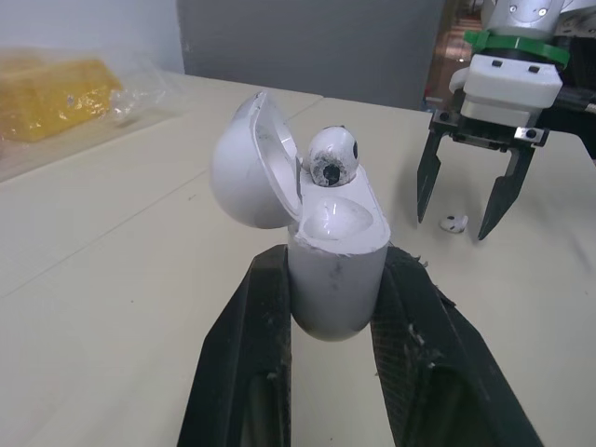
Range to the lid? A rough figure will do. Estimated at 3 in.
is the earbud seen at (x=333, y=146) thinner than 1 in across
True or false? True
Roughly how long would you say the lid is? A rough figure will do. Around 1 in long.
